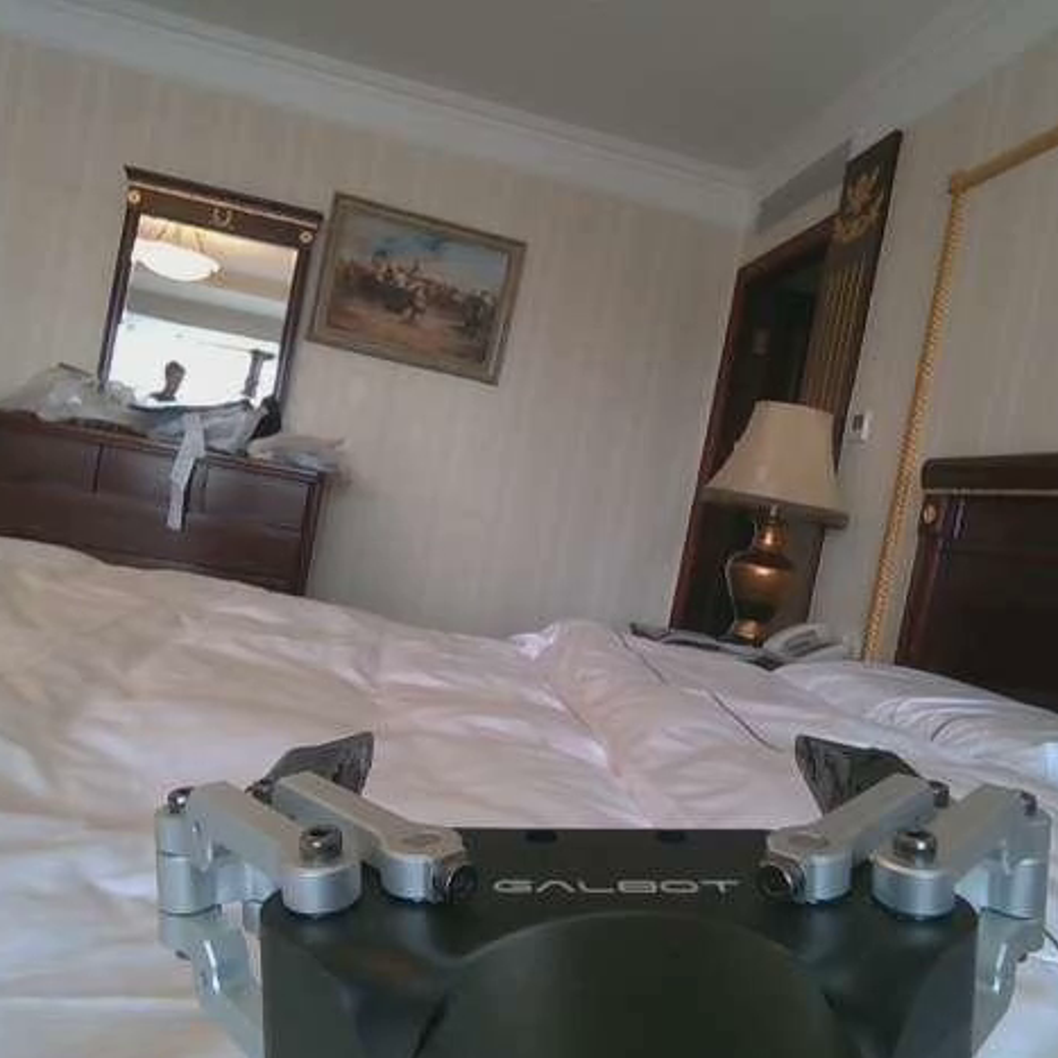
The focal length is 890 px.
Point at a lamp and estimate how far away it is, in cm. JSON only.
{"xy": [775, 467], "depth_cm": 257.0}
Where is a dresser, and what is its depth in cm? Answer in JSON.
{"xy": [71, 485], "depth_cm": 304.9}
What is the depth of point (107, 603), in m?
1.322
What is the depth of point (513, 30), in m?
3.110
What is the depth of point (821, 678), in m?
1.808
